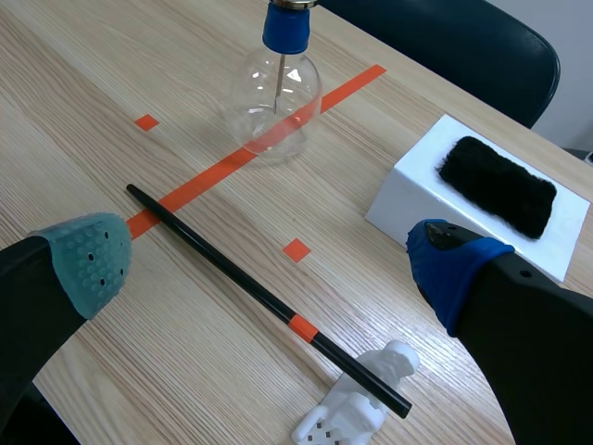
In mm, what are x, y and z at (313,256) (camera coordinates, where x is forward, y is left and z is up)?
(329, -10, -32)

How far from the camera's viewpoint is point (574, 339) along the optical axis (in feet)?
0.200

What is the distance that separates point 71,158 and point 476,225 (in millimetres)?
367

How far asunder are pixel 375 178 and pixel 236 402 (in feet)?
0.853

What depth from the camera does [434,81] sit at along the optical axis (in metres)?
0.530

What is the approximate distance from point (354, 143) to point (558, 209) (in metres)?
0.213

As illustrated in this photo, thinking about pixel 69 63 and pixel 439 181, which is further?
pixel 69 63

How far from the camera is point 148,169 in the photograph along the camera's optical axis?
13.82 inches

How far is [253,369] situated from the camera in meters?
0.264

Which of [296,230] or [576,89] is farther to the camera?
[576,89]

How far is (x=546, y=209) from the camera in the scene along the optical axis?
0.293 m

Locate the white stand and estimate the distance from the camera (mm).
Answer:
[339,417], 230 mm

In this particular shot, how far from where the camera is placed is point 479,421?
27.2 cm

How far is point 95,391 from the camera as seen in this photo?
0.239 meters

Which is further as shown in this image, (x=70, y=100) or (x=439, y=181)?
(x=70, y=100)

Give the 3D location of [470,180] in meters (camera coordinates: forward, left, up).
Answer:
(0.302, -0.140, 0.034)

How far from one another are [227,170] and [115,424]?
232mm

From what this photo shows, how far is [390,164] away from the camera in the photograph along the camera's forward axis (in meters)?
0.415
